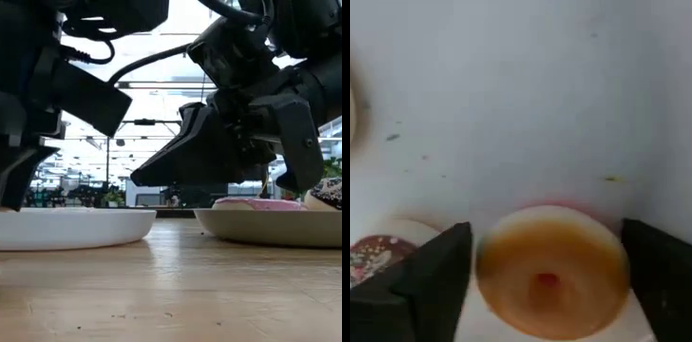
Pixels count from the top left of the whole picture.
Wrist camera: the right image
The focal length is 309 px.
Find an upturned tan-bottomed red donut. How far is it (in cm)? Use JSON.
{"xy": [549, 271], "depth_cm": 9.2}
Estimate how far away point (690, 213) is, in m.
0.094
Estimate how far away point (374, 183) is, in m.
0.121
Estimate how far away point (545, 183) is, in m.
0.103
